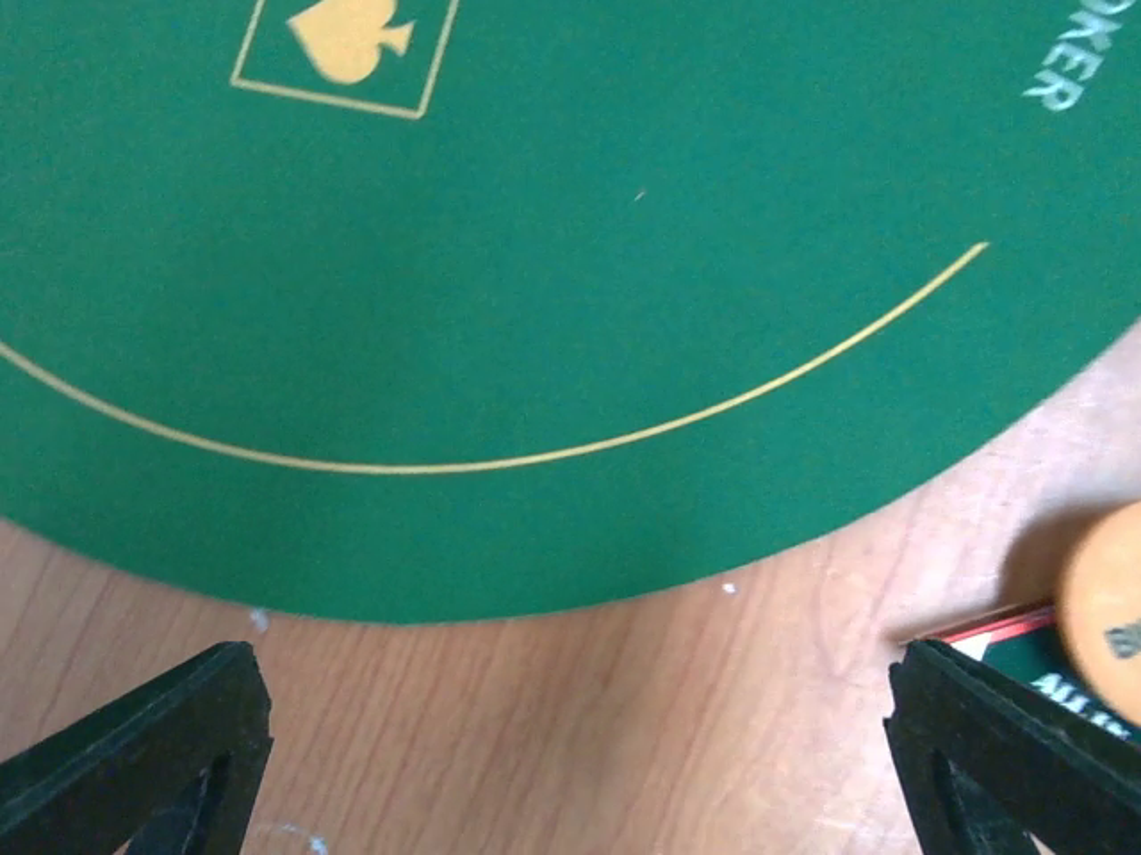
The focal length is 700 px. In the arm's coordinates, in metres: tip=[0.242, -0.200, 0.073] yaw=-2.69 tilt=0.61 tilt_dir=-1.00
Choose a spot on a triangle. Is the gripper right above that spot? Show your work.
Triangle: pixel (1008, 635)
Where the gripper would land: (598, 629)
Error right in the picture ≈ 0.089 m
Error up in the picture ≈ 0.000 m
Picture right, in the arm's axes = (cos(yaw), sin(yaw)) = (cos(-2.69), sin(-2.69)) = (-0.900, -0.436)
Picture up, in the arm's axes = (-sin(yaw), cos(yaw)) = (0.436, -0.900)
Move = error right × picture right + error up × picture up = 0.089 × (-0.900, -0.436) + 0.000 × (0.436, -0.900) = (-0.080, -0.039) m
Goal = tip + move = (0.242, -0.200) + (-0.080, -0.039) = (0.162, -0.239) m
Distance to move = √((-0.080)² + (-0.039)²) = 0.089 m
Lined up (within 0.02 m)? 0.089 ≥ 0.02, so no
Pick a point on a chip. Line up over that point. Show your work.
Chip: pixel (1106, 608)
Where the gripper would land: (598, 629)
Error right in the picture ≈ 0.102 m
Error up in the picture ≈ 0.007 m
Picture right, in the arm's axes = (cos(yaw), sin(yaw)) = (cos(-2.69), sin(-2.69)) = (-0.900, -0.436)
Picture up, in the arm's axes = (-sin(yaw), cos(yaw)) = (0.436, -0.900)
Move = error right × picture right + error up × picture up = 0.102 × (-0.900, -0.436) + 0.007 × (0.436, -0.900) = (-0.089, -0.051) m
Goal = tip + move = (0.242, -0.200) + (-0.089, -0.051) = (0.153, -0.251) m
Distance to move = √((-0.089)² + (-0.051)²) = 0.103 m
Lined up before moving (within 0.02 m)? 0.103 ≥ 0.02, so no
